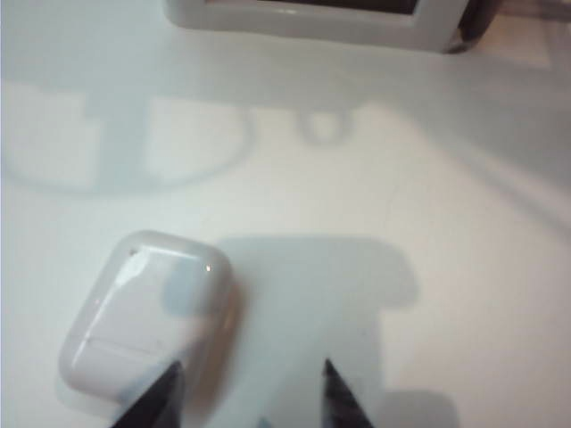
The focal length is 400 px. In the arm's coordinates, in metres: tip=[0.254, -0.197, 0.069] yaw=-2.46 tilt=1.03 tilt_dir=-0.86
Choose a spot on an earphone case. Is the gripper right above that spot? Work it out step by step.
Earphone case: pixel (147, 316)
Spot straight below the gripper: (267, 398)
Offset right in the picture ≈ -0.035 m
Offset up in the picture ≈ 0.019 m
Picture right, in the arm's axes = (cos(yaw), sin(yaw)) = (cos(-2.46), sin(-2.46)) = (-0.777, -0.630)
Picture up, in the arm's axes = (-sin(yaw), cos(yaw)) = (0.630, -0.777)
Move = offset right × picture right + offset up × picture up = -0.035 × (-0.777, -0.630) + 0.019 × (0.630, -0.777) = (0.039, 0.007) m
Target = tip + move = (0.254, -0.197) + (0.039, 0.007) = (0.293, -0.190) m
Length of the move = √(0.039² + 0.007²) = 0.040 m
Lined up (within 0.02 m)? 0.040 ≥ 0.02, so no
